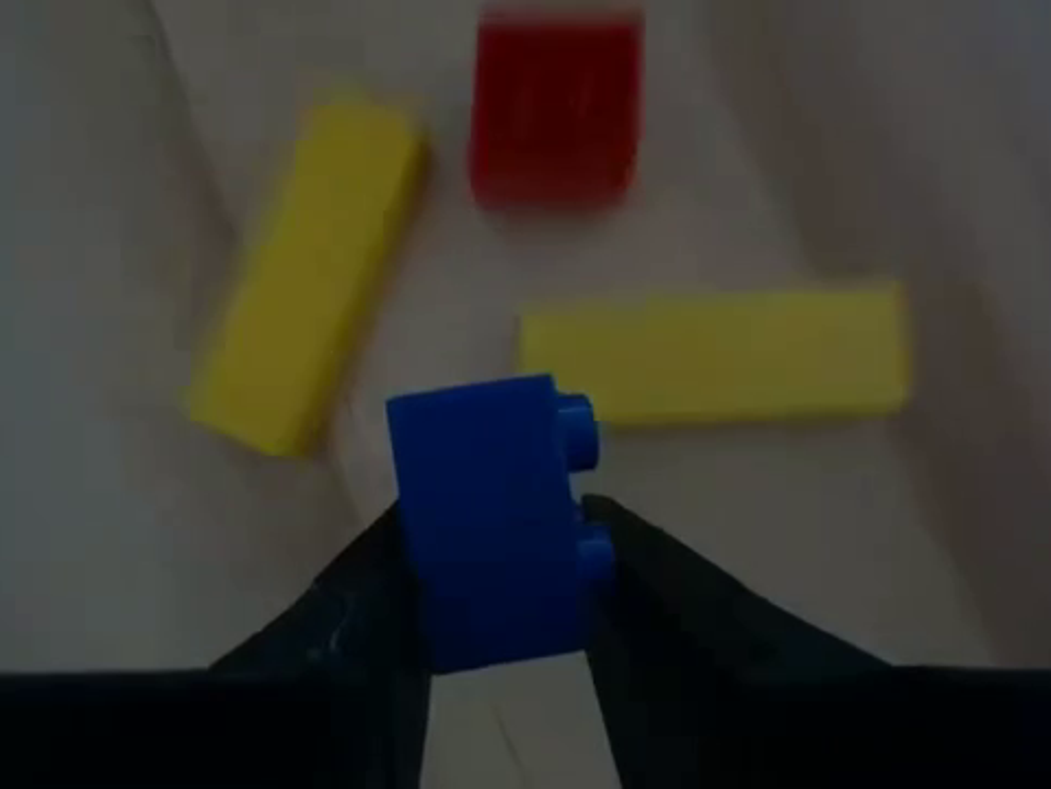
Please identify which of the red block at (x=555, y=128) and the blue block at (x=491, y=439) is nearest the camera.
the blue block
